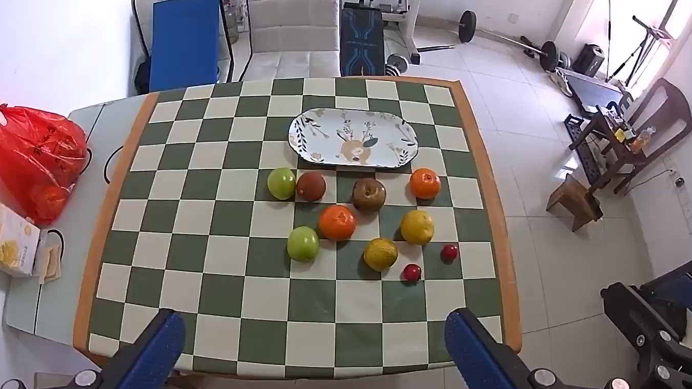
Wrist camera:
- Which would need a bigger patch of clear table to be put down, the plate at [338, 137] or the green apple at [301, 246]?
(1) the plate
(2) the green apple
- (1) the plate
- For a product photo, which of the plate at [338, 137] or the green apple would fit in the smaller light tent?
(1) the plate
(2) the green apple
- (2) the green apple
